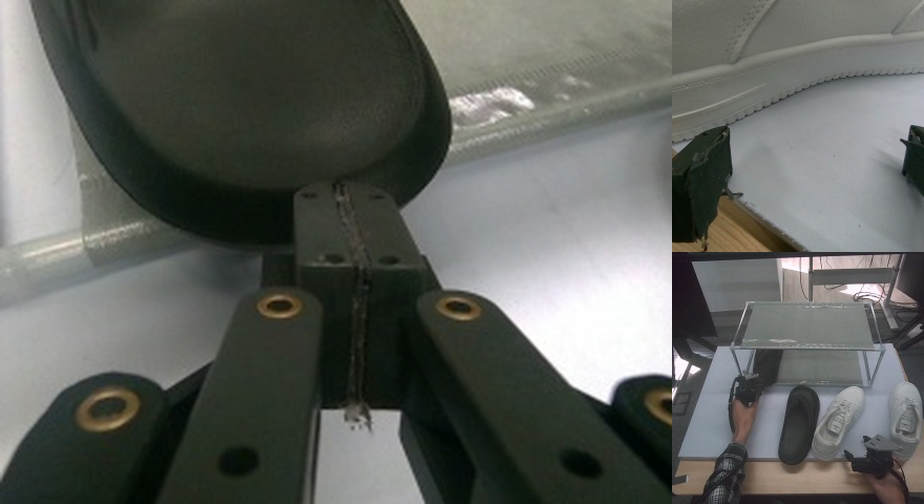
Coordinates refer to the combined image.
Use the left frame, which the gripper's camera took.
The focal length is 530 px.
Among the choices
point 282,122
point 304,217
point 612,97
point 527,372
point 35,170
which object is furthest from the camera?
point 612,97

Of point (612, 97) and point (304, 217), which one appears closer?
point (304, 217)

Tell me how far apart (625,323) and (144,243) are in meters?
0.12

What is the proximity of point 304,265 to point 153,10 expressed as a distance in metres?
0.10

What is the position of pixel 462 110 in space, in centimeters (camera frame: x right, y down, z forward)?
(3.8, -4.4, 16.3)

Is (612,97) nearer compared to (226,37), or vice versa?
(226,37)

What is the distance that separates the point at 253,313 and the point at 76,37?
3.90 inches

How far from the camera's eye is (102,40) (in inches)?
5.05

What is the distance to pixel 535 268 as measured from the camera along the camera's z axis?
0.14 metres

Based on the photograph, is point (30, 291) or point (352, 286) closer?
point (352, 286)

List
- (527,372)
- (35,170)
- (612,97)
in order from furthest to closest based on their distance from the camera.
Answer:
1. (612,97)
2. (35,170)
3. (527,372)

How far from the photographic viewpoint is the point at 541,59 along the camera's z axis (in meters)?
0.18

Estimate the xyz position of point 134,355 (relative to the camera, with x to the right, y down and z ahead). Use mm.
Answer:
(-48, 25, 124)

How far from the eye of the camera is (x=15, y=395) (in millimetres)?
117

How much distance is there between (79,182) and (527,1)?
170mm

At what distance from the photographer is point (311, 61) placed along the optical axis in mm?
129

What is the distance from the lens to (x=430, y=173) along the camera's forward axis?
0.399ft

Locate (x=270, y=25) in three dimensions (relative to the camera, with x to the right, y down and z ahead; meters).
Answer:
(-0.017, -0.060, 0.137)

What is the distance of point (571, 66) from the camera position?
7.02 inches

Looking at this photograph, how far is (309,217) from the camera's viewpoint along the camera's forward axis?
0.09 meters

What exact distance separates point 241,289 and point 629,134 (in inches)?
5.08

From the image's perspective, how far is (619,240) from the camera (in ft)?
0.49

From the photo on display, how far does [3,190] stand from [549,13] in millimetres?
193
